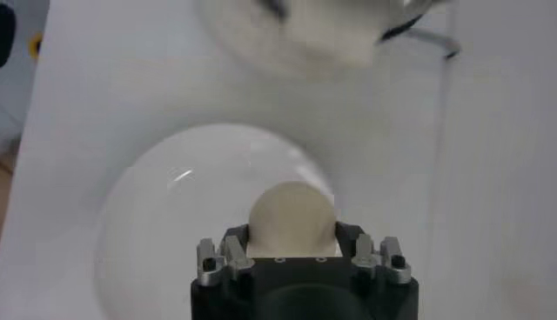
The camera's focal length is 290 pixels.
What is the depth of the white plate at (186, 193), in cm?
33.7
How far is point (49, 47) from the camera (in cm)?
32.4
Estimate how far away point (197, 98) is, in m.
0.375
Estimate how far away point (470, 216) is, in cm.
52.5
